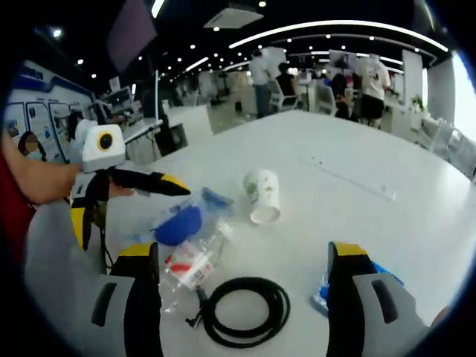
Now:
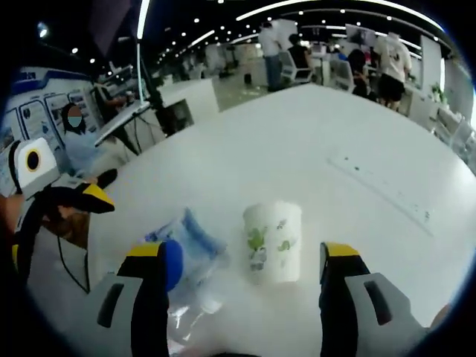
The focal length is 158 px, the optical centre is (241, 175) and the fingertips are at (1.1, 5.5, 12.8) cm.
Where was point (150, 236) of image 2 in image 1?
[174, 207]
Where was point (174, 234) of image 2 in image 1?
[195, 203]
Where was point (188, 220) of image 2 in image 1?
[206, 193]
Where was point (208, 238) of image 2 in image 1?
[222, 197]
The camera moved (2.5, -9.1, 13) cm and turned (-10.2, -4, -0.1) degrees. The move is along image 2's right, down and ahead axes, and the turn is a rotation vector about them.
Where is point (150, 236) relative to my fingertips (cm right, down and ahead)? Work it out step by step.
Match in image 1: (174, 207)
Lens distortion: too large to triangulate
Depth ≈ 22.3 cm
Right of the camera ≈ -15.5 cm
Down from the camera ≈ 10.4 cm
Offset = (right, down, depth) − fingertips = (-15.5, 10.4, 22.3) − (1.1, 5.5, 12.8) = (-16.6, 4.9, 9.5) cm
If I closed now, would that point be between the fingertips? no
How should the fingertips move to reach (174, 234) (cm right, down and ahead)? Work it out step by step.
Match in image 1: (195, 203)
Lens distortion: too large to triangulate
Depth ≈ 21.4 cm
Right of the camera ≈ -10.3 cm
Down from the camera ≈ 9.1 cm
Offset = (right, down, depth) − fingertips = (-10.3, 9.1, 21.4) − (1.1, 5.5, 12.8) = (-11.4, 3.6, 8.6) cm
If I closed now, would that point be between the fingertips? no
